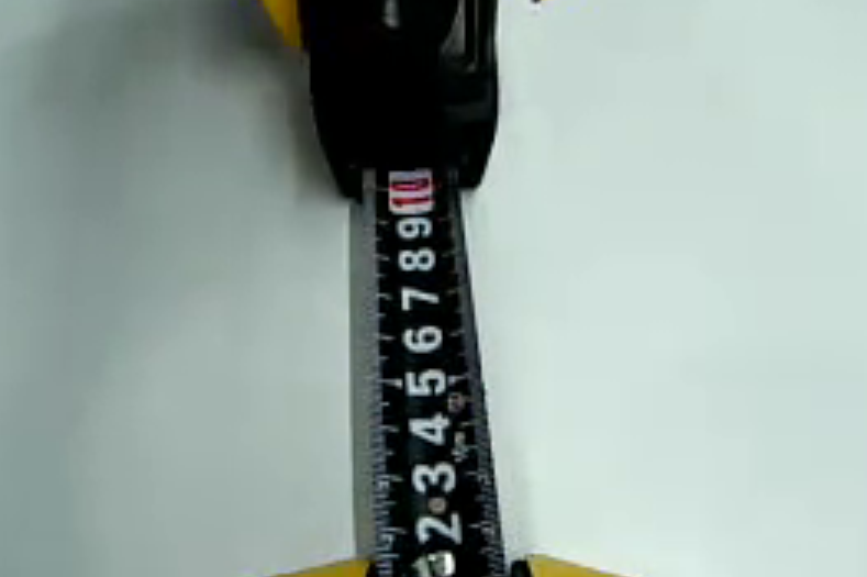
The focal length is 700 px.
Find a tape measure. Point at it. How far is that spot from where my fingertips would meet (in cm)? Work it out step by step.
Where the fingertips would meet: at (467, 538), depth ≈ 12.5 cm
Tape measure: at (436, 548), depth ≈ 11.8 cm
Ahead = object depth - fingertip depth = 11.8 - 12.5 = -0.7 cm
Right of the fingertips ≈ -0.6 cm
Down from the fingertips ≈ -0.2 cm
Total distance = √(ahead² + right² + down²) = √((-0.7)² + (-0.6)² + (-0.2)²) = 0.9 cm
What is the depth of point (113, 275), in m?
0.168
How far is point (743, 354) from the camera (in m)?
0.154
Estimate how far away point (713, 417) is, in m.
0.145
